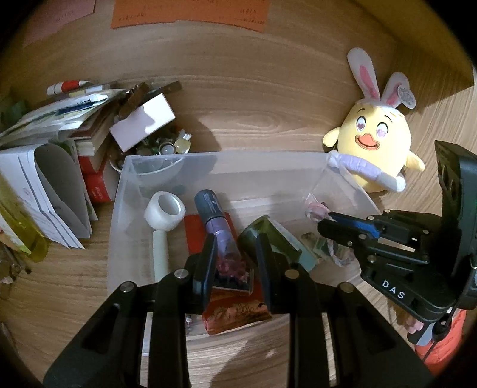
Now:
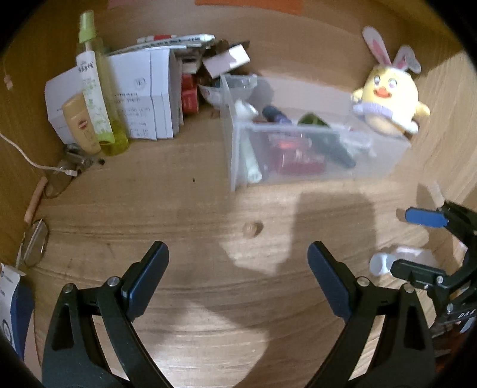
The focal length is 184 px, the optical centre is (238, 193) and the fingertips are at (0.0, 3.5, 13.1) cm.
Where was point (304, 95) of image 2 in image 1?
[256, 168]
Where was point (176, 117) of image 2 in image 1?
[84, 216]
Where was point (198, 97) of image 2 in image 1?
[111, 179]
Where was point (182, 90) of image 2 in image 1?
[85, 179]
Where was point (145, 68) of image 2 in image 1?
[22, 177]
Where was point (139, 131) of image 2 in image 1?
[52, 236]
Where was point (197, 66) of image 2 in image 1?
[98, 141]
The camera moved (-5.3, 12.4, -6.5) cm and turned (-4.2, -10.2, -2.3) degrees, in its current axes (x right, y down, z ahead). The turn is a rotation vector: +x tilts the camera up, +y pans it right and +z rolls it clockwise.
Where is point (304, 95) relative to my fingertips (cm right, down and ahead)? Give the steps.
Match in image 1: (256, 168)
Lens distortion: too large to triangulate
Estimated depth ≈ 26.6 cm
Right of the camera ≈ 11.3 cm
Down from the camera ≈ -16.5 cm
From the fingertips = (right, down, depth) − fingertips = (11.3, -16.5, 26.6) − (0.0, 3.5, 13.1) = (11.3, -20.0, 13.5) cm
Between the fingers? no
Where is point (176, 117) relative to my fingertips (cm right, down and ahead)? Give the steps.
Match in image 1: (84, 216)
Lens distortion: too large to triangulate
Estimated depth ≈ 24.1 cm
Right of the camera ≈ -9.1 cm
Down from the camera ≈ -11.0 cm
From the fingertips = (right, down, depth) − fingertips = (-9.1, -11.0, 24.1) − (0.0, 3.5, 13.1) = (-9.1, -14.5, 11.0) cm
Between the fingers? no
